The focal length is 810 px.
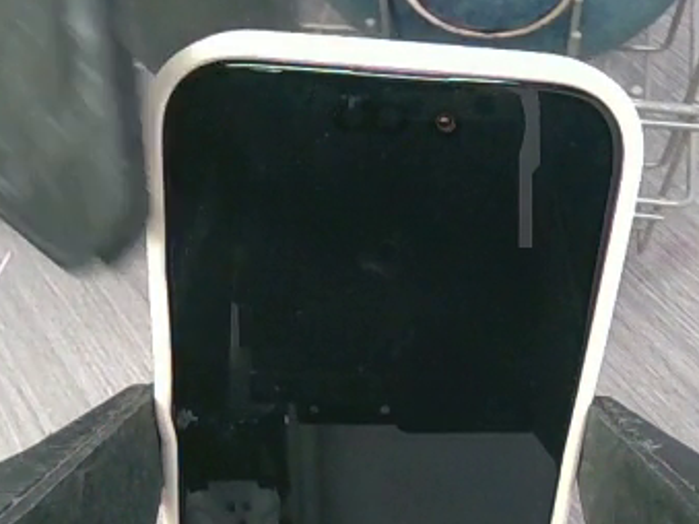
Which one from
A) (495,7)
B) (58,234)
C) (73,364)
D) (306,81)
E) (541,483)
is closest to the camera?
(58,234)

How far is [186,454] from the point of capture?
141 millimetres

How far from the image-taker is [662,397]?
1.410 ft

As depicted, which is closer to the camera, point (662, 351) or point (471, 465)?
point (471, 465)

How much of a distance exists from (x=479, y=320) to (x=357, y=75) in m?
0.043

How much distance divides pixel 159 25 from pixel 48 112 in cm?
8.3

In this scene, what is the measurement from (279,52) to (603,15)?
0.343 meters

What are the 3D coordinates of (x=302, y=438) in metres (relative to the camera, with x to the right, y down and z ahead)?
(-0.008, 0.031, 0.139)

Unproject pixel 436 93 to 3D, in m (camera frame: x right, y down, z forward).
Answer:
(0.013, -0.024, 0.118)

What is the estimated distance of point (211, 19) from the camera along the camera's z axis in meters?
0.167

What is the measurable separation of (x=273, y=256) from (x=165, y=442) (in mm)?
41

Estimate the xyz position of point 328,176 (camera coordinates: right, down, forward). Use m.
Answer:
(-0.003, -0.013, 0.124)

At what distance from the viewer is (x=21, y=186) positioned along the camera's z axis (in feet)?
0.317

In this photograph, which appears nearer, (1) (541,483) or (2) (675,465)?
(2) (675,465)

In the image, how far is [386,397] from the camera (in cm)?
13.6

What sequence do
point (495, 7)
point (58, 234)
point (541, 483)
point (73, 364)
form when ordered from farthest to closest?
point (73, 364), point (495, 7), point (541, 483), point (58, 234)

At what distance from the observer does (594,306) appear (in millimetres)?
129

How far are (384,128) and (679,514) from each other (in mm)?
66

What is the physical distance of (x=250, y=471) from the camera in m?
0.142

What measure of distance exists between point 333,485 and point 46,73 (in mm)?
84

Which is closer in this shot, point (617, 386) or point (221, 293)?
point (221, 293)

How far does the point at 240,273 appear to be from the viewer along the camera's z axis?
5.11 inches

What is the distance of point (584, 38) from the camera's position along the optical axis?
43.1 cm
